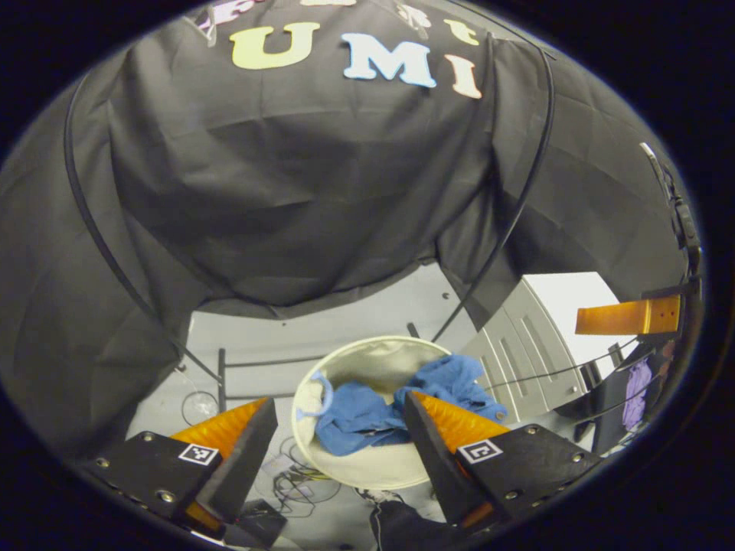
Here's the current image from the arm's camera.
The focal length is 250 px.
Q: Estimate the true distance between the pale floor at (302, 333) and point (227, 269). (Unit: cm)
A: 49.0 centimetres
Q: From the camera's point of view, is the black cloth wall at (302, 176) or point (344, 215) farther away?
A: point (344, 215)
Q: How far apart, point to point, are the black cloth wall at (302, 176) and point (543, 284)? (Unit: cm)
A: 91.9 centimetres
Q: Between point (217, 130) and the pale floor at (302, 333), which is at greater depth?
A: the pale floor at (302, 333)
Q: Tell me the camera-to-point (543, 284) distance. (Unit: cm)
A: 60.5 centimetres
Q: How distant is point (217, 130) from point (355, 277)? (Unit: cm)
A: 99.8 centimetres
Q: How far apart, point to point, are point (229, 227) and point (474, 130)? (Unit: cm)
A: 122.8 centimetres
